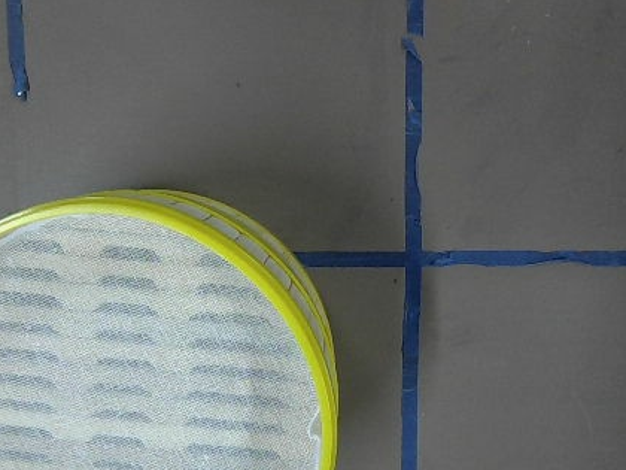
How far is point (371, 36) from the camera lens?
1.380 feet

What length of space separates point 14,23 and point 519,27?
0.993ft

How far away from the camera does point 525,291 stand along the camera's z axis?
0.429 m

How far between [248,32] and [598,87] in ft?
0.691

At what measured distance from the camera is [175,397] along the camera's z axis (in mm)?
355

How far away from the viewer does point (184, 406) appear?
1.167 feet

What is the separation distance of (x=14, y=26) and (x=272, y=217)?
0.636 feet

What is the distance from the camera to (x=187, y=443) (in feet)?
1.172

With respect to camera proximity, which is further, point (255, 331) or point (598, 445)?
point (598, 445)

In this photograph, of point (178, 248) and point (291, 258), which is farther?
point (291, 258)

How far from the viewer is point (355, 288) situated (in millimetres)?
433

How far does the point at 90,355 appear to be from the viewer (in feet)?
1.168

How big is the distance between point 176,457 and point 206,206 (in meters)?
0.133

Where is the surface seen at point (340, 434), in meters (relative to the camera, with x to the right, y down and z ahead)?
(0.018, 0.129, 0.441)

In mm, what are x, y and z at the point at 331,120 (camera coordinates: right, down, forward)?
(11, -69, 425)

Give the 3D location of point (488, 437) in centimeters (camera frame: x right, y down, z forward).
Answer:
(11.2, 13.0, 43.8)

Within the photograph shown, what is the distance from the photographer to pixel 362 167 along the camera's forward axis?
42.7cm

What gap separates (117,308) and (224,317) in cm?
5.5

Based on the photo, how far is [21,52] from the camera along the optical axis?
42.9cm

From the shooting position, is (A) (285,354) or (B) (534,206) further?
(B) (534,206)

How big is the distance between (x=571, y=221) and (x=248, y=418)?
228 mm
